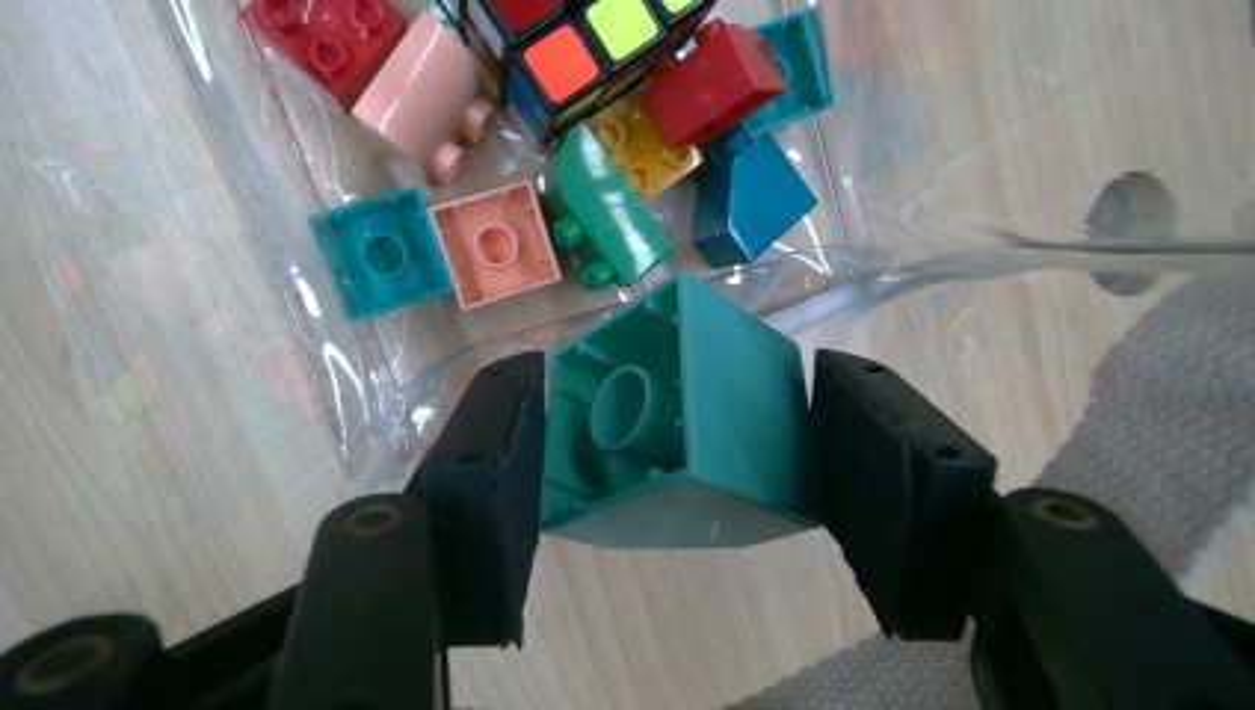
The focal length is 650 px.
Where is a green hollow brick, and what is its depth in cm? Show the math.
Pixel: (602, 226)
Edges: (551, 159), (638, 278)
Apparent span = √((638 − 551)² + (278 − 159)²) = 147 px
True span ≈ 4.4 cm
Depth = focal length × true span / apparent span = 650 × 4.4 / 147 = 19.5 cm
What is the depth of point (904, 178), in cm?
25.0
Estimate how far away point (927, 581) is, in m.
0.071
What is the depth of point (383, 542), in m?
0.061
